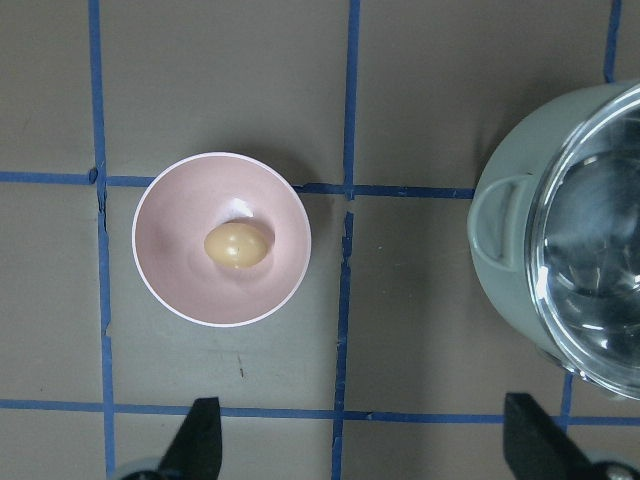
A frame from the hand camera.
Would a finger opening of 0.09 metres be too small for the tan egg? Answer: no
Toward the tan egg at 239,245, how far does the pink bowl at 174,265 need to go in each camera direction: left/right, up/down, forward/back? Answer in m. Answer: right 0.063 metres, up 0.019 metres, back 0.015 metres
